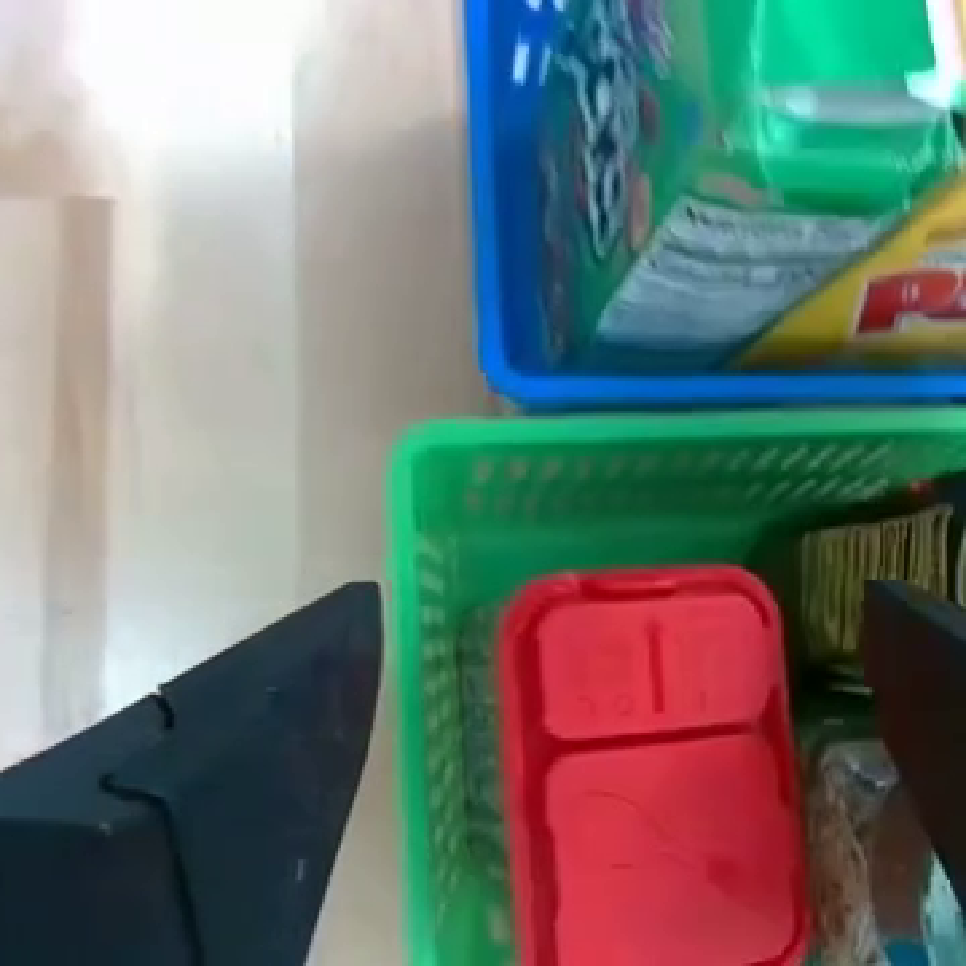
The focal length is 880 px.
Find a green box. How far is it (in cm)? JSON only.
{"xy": [752, 143], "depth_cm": 11.6}
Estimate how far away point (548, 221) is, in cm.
20.0
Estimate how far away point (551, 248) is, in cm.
19.8
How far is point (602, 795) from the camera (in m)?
0.13
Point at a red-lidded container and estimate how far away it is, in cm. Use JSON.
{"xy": [650, 755], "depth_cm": 13.5}
